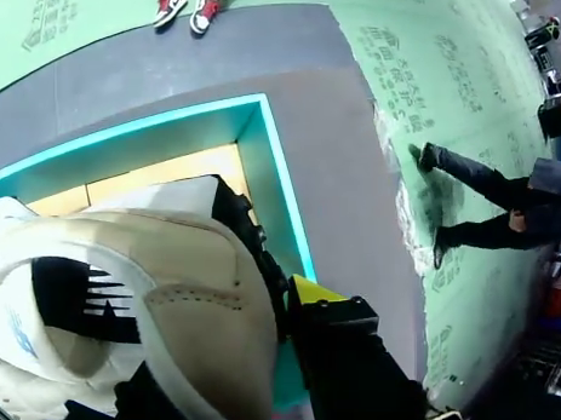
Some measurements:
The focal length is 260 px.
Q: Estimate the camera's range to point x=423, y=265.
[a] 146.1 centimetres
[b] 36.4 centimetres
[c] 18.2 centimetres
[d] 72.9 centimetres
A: a
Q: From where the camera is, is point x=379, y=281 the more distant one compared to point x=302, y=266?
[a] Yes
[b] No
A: a
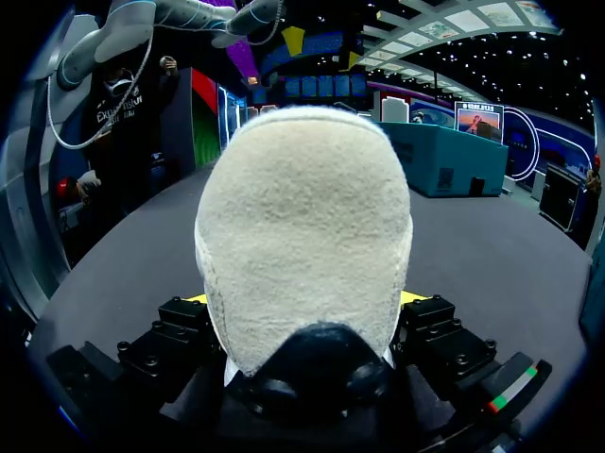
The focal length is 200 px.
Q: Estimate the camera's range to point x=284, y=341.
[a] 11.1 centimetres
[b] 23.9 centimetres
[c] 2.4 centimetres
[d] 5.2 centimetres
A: d
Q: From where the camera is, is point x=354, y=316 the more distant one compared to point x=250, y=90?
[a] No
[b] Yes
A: a
